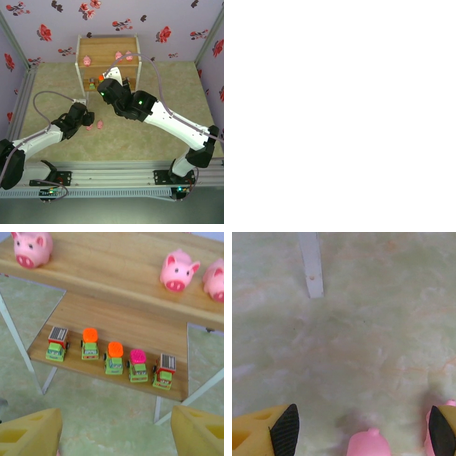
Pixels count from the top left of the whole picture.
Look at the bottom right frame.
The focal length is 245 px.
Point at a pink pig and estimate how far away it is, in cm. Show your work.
Pixel: (368, 455)
Edge pixels: (347, 451), (390, 451)
Size in the image = 390 - 347 = 43 px
Real size: about 2.8 cm
Distance from the camera = focal length * real size / size in the image = 245 * 2.8 / 43 = 16.0 cm
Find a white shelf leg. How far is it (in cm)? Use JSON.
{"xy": [307, 238], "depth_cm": 13.8}
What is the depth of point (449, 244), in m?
0.247
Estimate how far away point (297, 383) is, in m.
0.183
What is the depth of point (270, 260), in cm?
21.6
